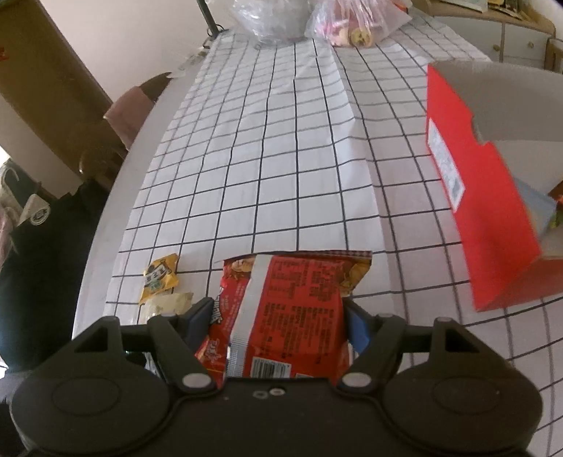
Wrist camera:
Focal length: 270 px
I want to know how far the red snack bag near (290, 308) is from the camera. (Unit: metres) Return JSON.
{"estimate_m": 0.120}
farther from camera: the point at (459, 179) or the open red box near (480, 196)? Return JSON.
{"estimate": "point at (459, 179)"}
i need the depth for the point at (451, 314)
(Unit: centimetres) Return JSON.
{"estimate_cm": 18.2}
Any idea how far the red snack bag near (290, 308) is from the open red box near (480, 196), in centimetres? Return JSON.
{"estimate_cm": 15.7}
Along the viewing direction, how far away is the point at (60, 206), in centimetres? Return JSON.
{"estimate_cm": 56.8}
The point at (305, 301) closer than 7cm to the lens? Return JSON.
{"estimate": false}
